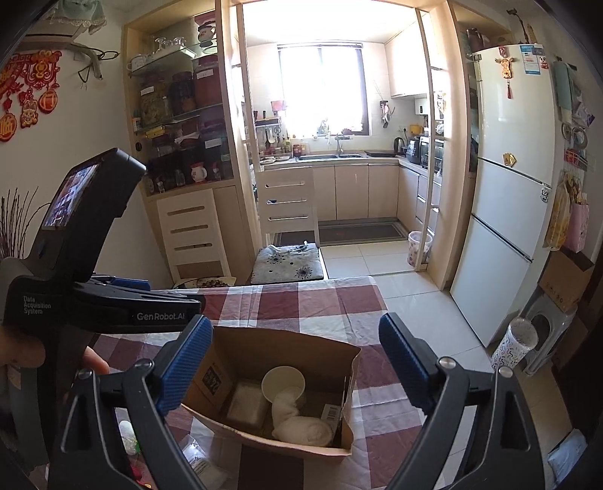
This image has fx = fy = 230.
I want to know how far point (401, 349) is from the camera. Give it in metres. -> ~0.089 m
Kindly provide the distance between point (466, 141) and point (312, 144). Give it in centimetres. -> ~199.0 cm
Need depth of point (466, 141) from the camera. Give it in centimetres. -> ~98.5 cm
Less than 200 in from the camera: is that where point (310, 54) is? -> Yes
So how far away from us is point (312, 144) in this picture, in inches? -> ~105.3 in
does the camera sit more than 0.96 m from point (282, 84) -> Yes
